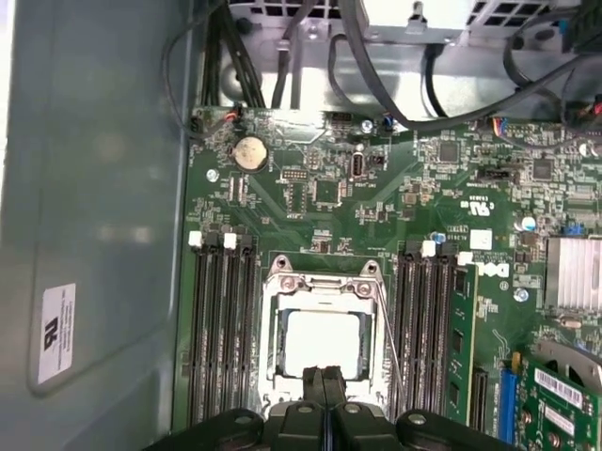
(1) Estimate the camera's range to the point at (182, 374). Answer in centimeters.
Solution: About 23.1 centimeters.
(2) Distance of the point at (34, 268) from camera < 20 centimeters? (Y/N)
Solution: Y.
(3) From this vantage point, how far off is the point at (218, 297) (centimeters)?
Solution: About 22.9 centimeters.
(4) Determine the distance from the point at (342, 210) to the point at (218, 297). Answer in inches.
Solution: About 3.7 inches.
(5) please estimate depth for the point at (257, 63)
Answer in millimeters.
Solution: About 252 millimeters.
